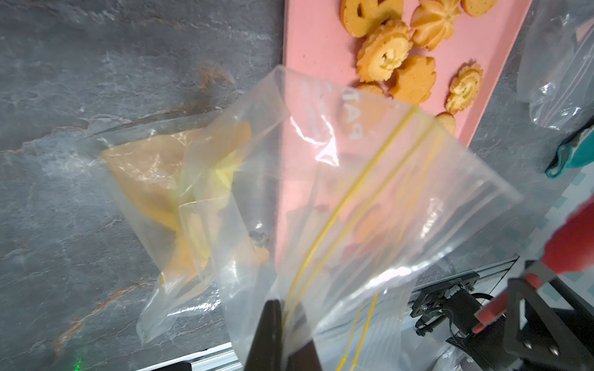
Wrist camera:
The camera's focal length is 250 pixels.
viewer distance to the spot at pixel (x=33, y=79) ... 10 centimetres
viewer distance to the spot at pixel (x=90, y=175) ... 13 centimetres
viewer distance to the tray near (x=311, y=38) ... 15 centimetres
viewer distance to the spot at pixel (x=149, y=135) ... 14 centimetres
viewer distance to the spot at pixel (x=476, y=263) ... 57 centimetres
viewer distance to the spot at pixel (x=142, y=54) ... 12 centimetres
